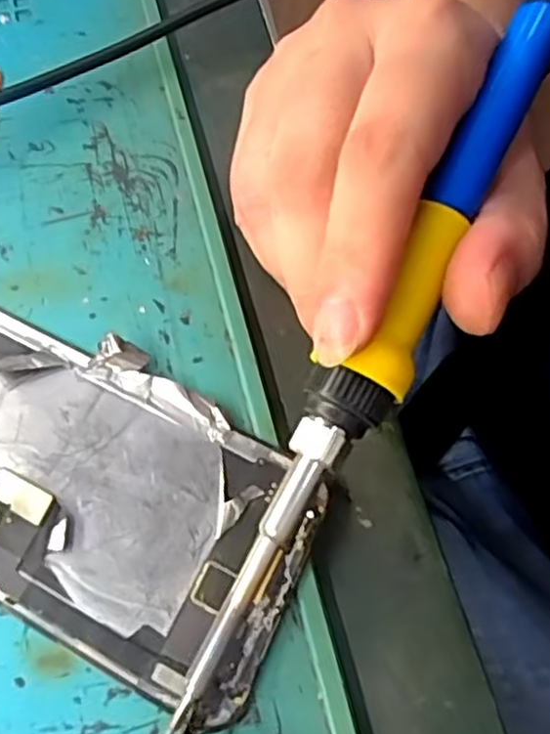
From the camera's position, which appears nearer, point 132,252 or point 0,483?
point 0,483

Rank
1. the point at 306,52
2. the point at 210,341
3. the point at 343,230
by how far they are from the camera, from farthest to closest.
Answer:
the point at 210,341 > the point at 306,52 > the point at 343,230

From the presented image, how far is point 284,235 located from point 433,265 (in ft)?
0.115

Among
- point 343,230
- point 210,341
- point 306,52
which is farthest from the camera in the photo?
point 210,341

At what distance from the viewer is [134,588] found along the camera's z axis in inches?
6.79

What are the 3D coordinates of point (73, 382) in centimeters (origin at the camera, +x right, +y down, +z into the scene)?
(-5.7, 0.4, 19.1)

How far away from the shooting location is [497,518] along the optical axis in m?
0.399

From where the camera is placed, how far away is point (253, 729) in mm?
167

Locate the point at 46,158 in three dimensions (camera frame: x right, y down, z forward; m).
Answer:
(-0.077, -0.070, 0.220)

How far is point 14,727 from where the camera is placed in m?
0.161

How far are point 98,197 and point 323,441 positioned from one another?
0.114 metres

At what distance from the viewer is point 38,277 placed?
0.204 metres

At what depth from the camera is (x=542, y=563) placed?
0.391 meters

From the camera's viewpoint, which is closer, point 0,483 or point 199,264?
point 0,483

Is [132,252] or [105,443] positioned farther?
[132,252]

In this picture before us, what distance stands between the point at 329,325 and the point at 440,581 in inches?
3.00

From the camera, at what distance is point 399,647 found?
0.593 ft

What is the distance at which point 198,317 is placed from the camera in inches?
8.08

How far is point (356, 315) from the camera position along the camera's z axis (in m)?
0.151

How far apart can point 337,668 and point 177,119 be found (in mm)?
173

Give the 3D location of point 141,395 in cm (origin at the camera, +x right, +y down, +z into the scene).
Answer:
(-3.8, 0.7, 19.1)

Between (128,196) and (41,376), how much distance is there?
0.067 meters
